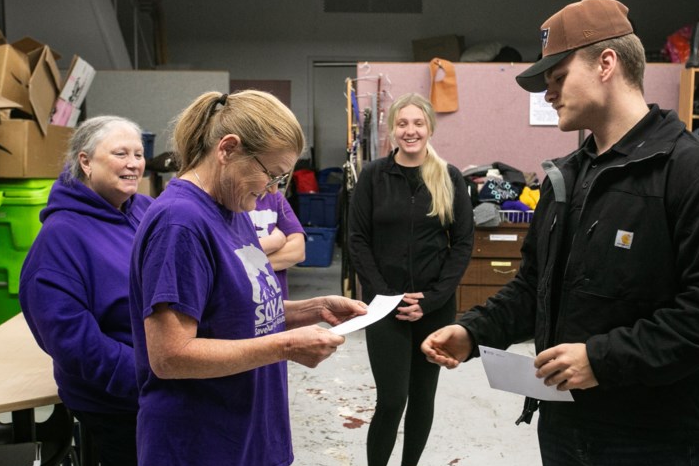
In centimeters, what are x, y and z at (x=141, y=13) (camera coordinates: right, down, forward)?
(-277, -293, 958)

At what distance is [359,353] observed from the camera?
4630mm

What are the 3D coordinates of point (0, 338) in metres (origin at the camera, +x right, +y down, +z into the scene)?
(-1.16, 0.35, 2.42)

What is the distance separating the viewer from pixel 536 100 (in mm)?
5693

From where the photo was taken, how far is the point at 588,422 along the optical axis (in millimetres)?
1254

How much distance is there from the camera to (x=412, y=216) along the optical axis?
2569 millimetres

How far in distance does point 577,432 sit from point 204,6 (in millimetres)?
9322

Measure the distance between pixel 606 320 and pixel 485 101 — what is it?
473 centimetres

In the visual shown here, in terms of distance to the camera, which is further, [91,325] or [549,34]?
[91,325]

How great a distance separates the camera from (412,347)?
254 centimetres

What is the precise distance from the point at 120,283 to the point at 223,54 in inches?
329

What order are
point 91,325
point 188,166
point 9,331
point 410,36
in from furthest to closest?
point 410,36 > point 9,331 > point 91,325 > point 188,166

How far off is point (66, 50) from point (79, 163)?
229 inches

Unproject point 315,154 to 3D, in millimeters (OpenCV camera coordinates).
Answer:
(-466, -1091, 9831)

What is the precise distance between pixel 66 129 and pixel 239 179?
4191 mm

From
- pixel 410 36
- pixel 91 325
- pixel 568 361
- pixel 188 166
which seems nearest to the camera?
pixel 568 361

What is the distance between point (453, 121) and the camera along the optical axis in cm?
579

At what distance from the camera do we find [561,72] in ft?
4.31

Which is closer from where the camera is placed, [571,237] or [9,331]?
[571,237]

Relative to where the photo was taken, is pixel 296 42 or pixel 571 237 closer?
pixel 571 237

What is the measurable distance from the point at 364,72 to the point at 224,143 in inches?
175

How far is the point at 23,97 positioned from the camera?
474 centimetres

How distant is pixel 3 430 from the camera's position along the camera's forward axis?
2.34 meters
